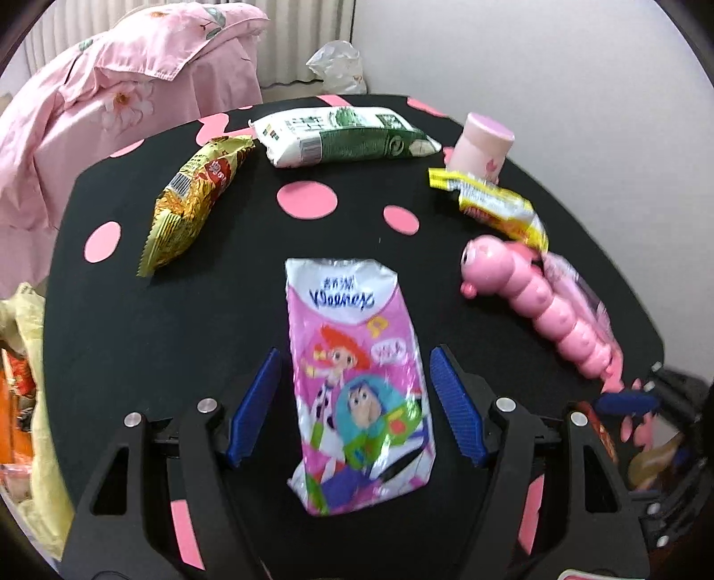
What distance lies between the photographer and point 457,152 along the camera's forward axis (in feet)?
0.745

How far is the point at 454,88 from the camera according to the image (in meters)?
0.784

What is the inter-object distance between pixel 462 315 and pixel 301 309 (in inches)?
3.70

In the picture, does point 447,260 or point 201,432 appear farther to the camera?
point 447,260

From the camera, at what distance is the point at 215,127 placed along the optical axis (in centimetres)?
24.2

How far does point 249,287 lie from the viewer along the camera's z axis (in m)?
0.141

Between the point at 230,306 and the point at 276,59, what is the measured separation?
2.166 meters

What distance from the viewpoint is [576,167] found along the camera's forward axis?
459 mm

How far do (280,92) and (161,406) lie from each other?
208.9 cm

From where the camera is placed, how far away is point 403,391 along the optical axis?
0.110 m

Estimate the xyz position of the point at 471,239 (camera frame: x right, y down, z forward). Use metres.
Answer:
(0.089, -0.035, 0.193)

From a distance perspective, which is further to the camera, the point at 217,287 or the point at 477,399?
the point at 217,287

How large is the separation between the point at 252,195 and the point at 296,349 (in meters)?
0.129

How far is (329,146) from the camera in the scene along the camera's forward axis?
19.5cm

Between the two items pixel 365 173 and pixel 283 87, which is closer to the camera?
pixel 365 173

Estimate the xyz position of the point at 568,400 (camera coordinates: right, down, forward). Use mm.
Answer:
(142, 77, 127)

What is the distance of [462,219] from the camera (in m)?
0.204

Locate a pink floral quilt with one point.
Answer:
[125, 89]
